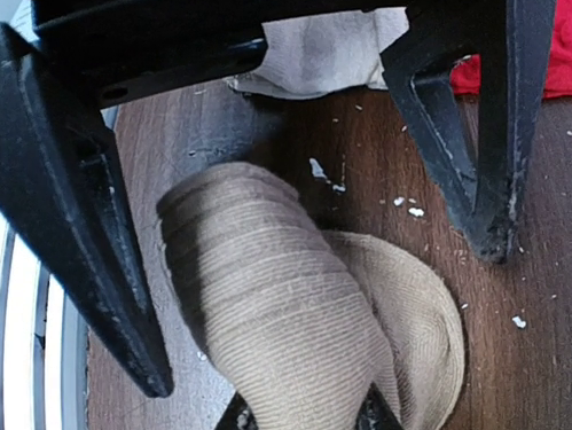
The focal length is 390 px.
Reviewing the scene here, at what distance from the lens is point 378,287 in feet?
0.366

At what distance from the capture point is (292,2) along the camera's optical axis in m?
0.075

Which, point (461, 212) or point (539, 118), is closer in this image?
point (461, 212)

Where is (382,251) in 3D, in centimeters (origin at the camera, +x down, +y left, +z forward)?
(1.1, -2.9, 11.4)

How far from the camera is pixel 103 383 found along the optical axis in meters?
0.127

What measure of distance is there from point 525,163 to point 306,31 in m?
0.099

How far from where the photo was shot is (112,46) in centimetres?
7.5

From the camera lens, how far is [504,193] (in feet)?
0.266

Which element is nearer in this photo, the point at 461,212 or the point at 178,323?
the point at 461,212

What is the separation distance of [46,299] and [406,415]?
5.80 inches

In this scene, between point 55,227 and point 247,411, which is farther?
point 247,411

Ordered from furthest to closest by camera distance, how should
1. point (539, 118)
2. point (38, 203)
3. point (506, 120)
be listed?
point (539, 118) → point (506, 120) → point (38, 203)

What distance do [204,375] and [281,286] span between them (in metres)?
0.066

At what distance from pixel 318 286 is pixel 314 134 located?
76 mm

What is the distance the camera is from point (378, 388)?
80mm

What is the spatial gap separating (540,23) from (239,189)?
3.09 inches

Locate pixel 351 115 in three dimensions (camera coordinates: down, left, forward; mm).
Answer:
(-37, -24, 139)

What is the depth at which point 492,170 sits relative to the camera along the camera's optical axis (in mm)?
83

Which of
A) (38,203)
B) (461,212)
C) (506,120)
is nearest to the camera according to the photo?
(38,203)

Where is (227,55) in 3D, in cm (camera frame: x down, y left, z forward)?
(-4.0, 1.5, 9.3)

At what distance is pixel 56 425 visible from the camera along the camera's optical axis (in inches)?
4.93

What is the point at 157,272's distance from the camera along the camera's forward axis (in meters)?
0.136

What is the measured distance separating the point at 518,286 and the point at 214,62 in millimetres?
113
